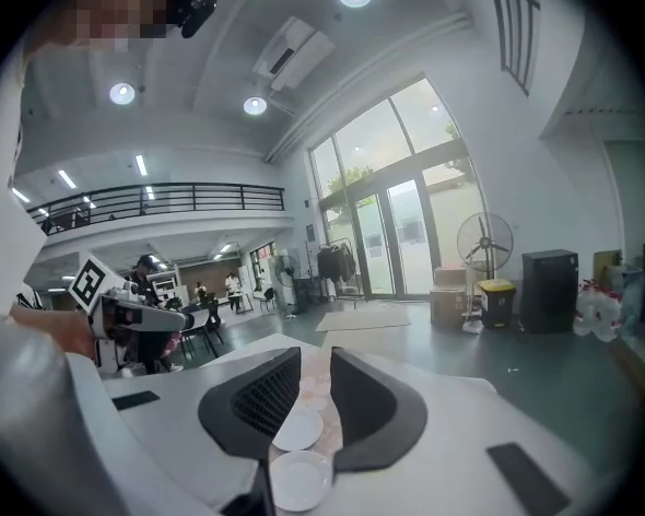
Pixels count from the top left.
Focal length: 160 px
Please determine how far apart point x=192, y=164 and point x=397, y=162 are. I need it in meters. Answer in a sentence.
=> The distance of point x=192, y=164 from point x=397, y=162 is about 4.35 m.
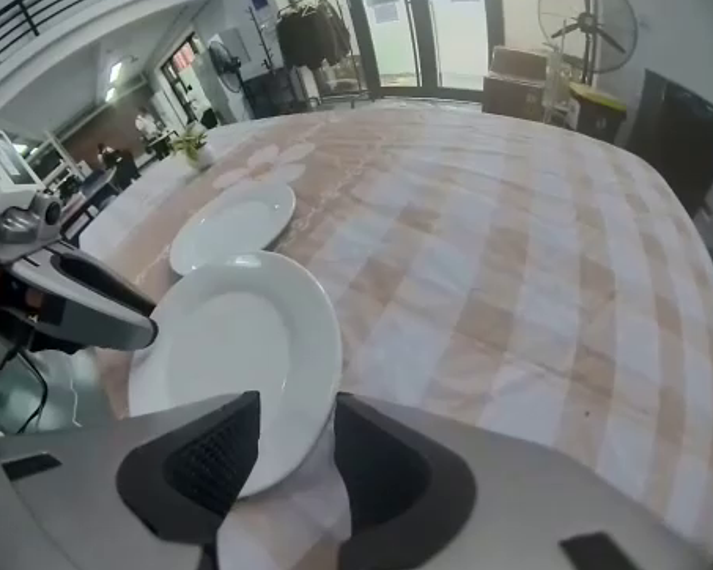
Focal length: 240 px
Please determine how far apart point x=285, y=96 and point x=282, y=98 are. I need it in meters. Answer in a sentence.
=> The distance of point x=285, y=96 from point x=282, y=98 is about 0.06 m.
